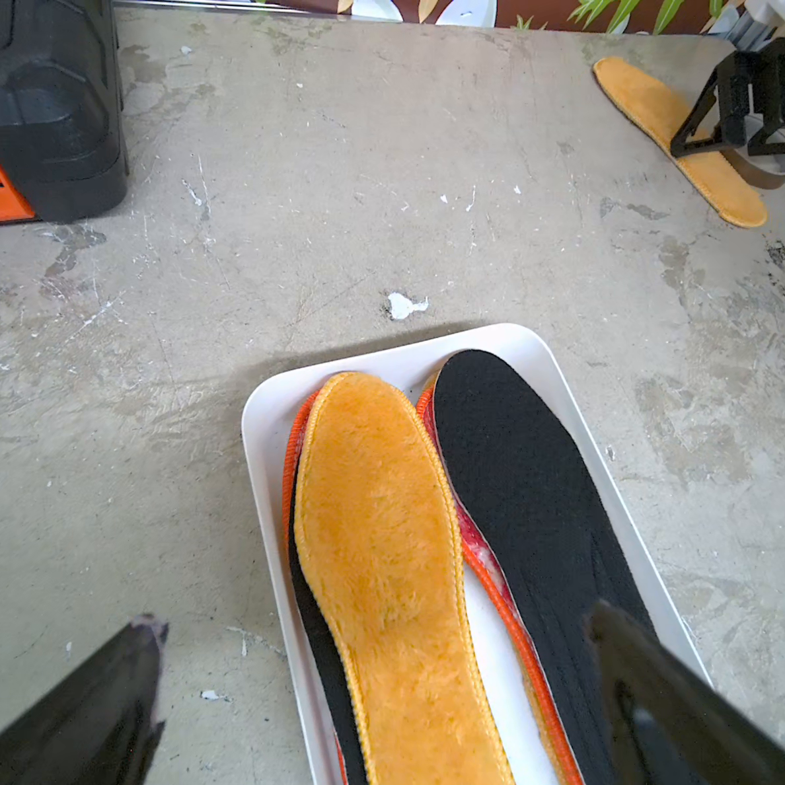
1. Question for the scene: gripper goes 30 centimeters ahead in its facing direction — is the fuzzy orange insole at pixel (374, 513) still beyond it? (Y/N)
N
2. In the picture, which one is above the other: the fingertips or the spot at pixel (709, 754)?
the fingertips
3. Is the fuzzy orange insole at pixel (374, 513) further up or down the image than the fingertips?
up
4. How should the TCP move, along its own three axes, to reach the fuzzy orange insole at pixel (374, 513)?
left: 0.6 centimeters, down: 6.3 centimeters and forward: 10.8 centimeters
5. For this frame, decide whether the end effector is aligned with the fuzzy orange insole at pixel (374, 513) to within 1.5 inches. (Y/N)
N
